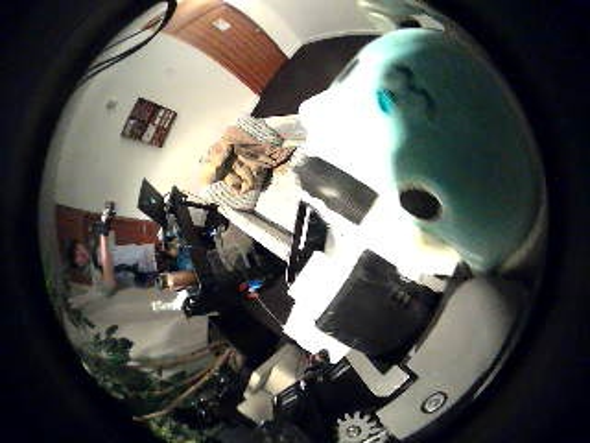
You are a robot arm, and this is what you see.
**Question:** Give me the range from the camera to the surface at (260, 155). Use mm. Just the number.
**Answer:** 835

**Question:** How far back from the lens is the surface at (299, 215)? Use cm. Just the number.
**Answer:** 29.0

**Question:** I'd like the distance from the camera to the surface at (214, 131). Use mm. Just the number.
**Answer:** 1802

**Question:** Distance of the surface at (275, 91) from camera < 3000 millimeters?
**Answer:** Yes

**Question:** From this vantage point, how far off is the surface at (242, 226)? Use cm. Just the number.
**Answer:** 84.9

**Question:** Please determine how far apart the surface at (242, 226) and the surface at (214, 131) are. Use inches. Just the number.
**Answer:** 76.1

